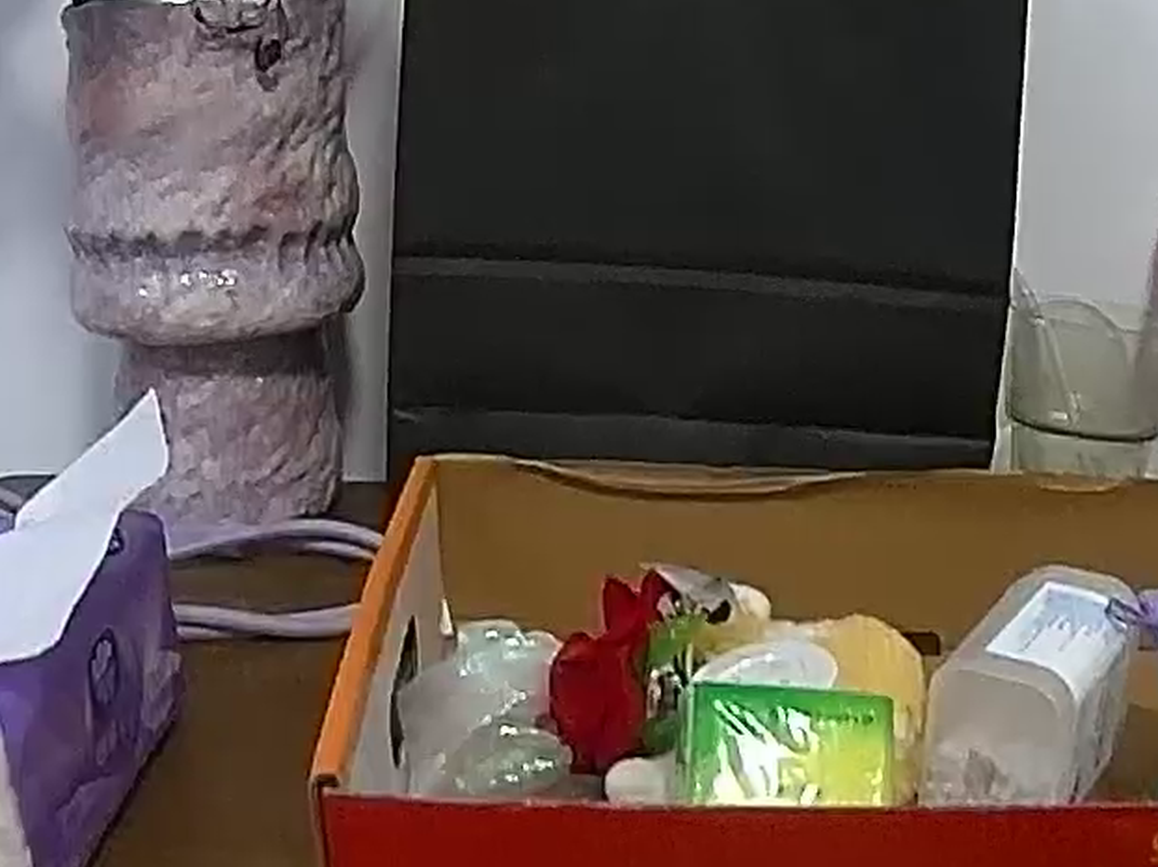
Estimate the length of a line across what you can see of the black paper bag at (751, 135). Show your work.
Physical size ≈ 24.5 cm
Edge pixels: (395, 120), (1018, 147)
Size in the image = √((1018 − 395)² + (147 − 120)²) = 624 px
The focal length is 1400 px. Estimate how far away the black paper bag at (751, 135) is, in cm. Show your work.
Distance from the camera = focal length × physical size / size in the image = 1400 × 24.5 / 624 = 55.0 cm
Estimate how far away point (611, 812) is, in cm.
27.3
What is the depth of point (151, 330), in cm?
54.5
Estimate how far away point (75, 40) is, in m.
0.517
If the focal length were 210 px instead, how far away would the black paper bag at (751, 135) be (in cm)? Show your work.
Distance from the camera = focal length × physical size / size in the image = 210 × 24.5 / 624 = 8.2 cm
